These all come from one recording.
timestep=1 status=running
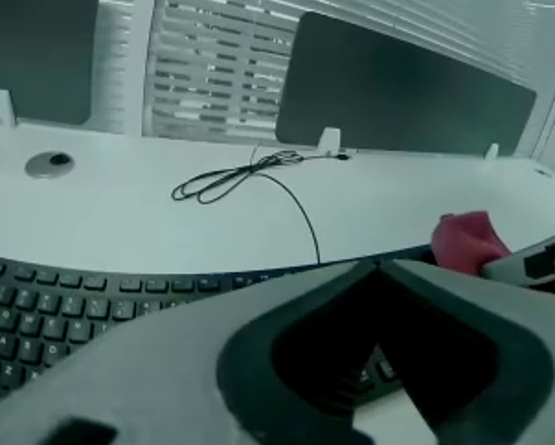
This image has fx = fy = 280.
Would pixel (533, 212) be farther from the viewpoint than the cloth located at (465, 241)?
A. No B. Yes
B
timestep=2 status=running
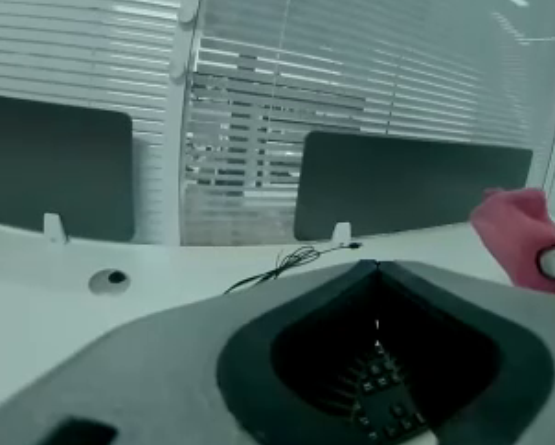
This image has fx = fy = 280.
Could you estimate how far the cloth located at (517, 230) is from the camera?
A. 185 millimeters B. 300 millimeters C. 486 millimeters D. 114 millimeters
A
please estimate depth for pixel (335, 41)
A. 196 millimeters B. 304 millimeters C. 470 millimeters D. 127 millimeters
C
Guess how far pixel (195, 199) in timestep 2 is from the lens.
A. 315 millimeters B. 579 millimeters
B
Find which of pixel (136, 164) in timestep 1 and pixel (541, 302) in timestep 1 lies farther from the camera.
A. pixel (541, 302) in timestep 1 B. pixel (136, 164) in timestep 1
B
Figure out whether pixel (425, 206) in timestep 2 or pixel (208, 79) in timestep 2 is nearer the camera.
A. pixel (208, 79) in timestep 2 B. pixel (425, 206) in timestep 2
A
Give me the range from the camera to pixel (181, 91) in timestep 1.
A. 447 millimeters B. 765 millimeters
A
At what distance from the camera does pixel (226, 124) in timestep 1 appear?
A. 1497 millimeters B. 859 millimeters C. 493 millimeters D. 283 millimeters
C
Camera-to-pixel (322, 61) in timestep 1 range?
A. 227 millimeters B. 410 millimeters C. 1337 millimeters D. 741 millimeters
B
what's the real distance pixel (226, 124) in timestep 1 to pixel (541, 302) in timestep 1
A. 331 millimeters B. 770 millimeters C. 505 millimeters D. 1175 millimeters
C
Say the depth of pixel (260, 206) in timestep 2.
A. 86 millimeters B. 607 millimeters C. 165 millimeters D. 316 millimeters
B
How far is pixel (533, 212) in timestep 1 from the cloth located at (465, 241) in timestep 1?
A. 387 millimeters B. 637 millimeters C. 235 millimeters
A
